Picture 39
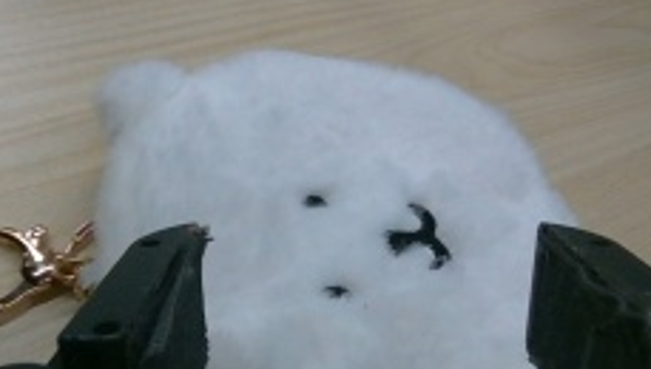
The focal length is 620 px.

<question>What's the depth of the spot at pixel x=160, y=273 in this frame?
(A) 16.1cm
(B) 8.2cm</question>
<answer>B</answer>
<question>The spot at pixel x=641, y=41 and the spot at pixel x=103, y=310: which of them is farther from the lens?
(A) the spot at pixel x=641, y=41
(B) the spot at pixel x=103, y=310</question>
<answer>A</answer>
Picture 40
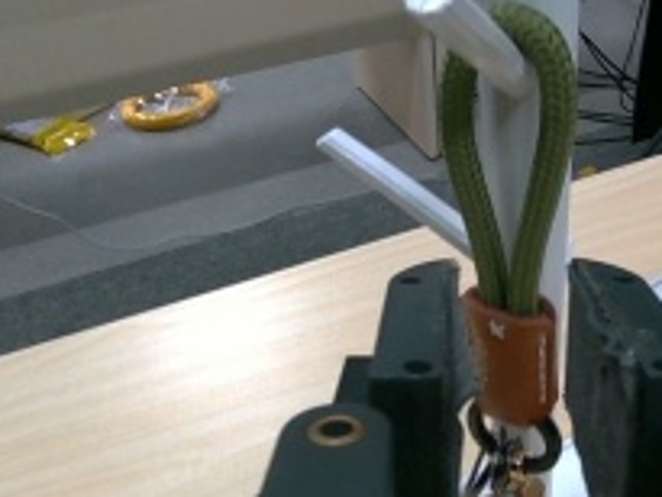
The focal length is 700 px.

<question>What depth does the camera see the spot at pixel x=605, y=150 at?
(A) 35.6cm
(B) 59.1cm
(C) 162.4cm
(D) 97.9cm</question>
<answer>C</answer>
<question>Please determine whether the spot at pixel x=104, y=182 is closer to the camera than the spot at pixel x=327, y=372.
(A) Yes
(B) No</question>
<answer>B</answer>
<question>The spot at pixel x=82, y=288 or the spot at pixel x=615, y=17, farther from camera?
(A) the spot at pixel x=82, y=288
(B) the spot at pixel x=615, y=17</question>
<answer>B</answer>
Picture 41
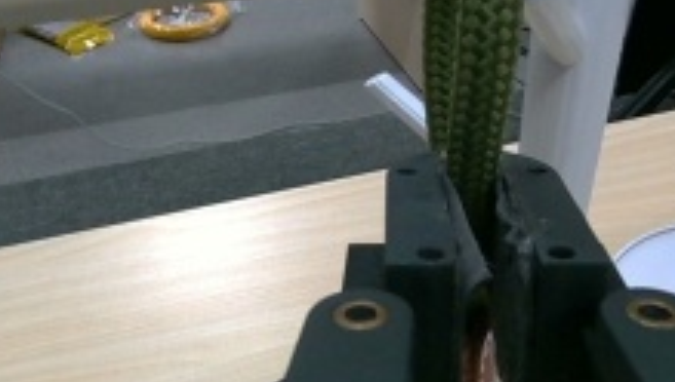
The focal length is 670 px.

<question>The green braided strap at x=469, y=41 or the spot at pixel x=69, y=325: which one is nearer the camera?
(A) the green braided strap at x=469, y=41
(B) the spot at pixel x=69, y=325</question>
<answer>A</answer>
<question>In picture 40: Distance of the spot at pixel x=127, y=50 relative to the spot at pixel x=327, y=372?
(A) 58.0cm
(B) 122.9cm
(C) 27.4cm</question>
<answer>B</answer>
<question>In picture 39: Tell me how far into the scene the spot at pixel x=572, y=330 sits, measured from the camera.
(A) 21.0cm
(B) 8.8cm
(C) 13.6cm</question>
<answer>B</answer>
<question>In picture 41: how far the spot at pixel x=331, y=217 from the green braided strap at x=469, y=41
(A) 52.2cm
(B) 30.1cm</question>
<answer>B</answer>
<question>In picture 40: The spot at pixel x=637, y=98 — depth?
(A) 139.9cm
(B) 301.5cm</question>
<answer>A</answer>
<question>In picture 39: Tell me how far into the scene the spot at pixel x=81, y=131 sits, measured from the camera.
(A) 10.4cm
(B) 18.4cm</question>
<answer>B</answer>
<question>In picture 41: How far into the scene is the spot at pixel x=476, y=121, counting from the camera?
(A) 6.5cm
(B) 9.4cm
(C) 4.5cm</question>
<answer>B</answer>
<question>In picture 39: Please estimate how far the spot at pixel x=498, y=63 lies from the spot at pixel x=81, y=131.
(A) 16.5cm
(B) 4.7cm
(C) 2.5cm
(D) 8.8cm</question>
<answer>A</answer>
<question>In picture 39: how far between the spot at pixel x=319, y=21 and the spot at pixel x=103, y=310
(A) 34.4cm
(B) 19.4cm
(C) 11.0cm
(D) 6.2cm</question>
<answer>B</answer>
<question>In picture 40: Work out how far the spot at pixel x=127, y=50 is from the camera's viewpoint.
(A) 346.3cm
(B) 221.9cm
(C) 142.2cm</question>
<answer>C</answer>
